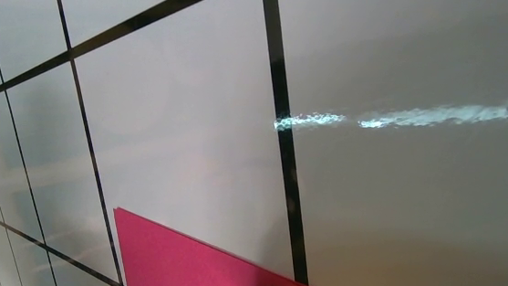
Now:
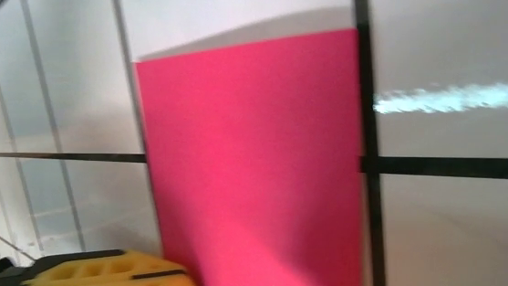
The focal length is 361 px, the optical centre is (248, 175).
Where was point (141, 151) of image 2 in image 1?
[115, 276]
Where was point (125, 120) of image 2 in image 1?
[100, 243]
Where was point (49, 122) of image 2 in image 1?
[34, 213]
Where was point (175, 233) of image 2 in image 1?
out of view
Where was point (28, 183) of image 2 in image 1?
[16, 253]
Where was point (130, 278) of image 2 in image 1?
out of view
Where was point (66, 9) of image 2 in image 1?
[45, 127]
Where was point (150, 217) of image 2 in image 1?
out of view
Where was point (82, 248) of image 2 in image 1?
out of view
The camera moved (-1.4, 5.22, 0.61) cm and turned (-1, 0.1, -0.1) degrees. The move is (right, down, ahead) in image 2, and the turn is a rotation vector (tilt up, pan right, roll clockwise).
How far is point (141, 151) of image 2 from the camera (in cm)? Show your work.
Same point in image 1: (115, 276)
Lens distortion: small
With the camera's turn undone = (115, 276) rotated by (1, -0.1, 0.1) degrees = (115, 269)
Parallax in y = 269 - 151 = 118 px
Pixels from centre = 269 - 175 = 94 px
Depth = (focal length * move down - pixels from centre * move ahead) / parallax = (361 * 5.22 - 94 * 0.61) / 118 = (1884.42 - 57.34) / 118 = 1827.08 / 118 = 15.5 cm
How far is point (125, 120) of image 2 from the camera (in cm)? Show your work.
Same point in image 1: (100, 243)
Lens distortion: small
With the camera's turn undone = (100, 243) rotated by (1, -0.1, 0.1) degrees = (100, 236)
Parallax in y = 236 - 120 = 116 px
Pixels from centre = 236 - 175 = 61 px
Depth = (focal length * move down - pixels from centre * move ahead) / parallax = (361 * 5.22 - 61 * 0.61) / 116 = (1884.42 - 37.21) / 116 = 1847.21 / 116 = 15.9 cm
